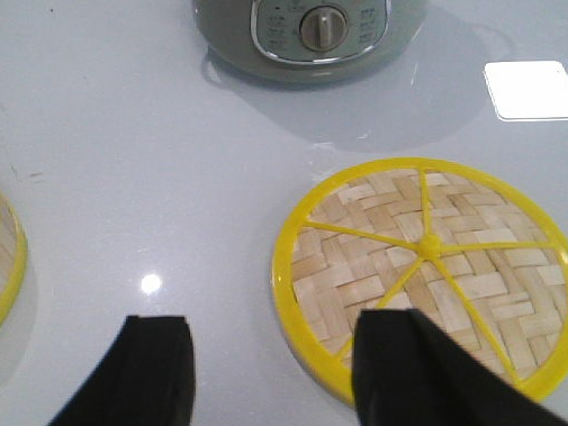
depth to the surface at (131,89) (millimeters) = 566
closest between the surface at (55,327) and the surface at (516,162) = surface at (55,327)
the surface at (543,1) z distance from camera (millimeters) = 638
depth of the surface at (171,144) (millimeters) = 518
